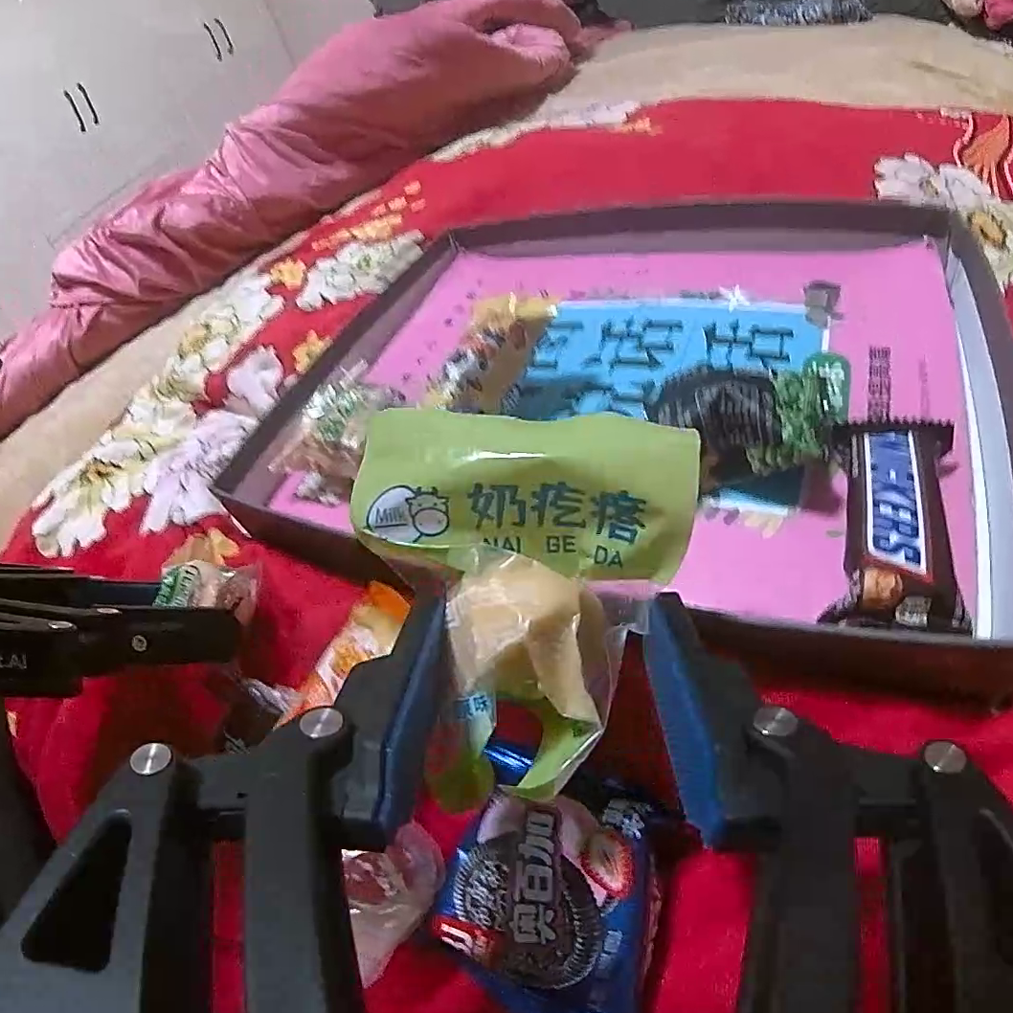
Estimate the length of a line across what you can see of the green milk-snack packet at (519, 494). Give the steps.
Real size ≈ 7.4 cm
Edge pixels: (352, 488), (698, 501)
Size in the image = √((698 − 352)² + (501 − 488)²) = 346 px
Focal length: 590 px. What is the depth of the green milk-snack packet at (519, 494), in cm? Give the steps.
Depth = focal length × real size / size in the image = 590 × 7.4 / 346 = 12.6 cm
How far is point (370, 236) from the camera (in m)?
0.465
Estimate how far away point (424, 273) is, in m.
0.344
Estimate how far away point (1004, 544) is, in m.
0.131
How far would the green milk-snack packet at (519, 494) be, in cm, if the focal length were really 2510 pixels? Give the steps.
Depth = focal length × real size / size in the image = 2510 × 7.4 / 346 = 53.7 cm
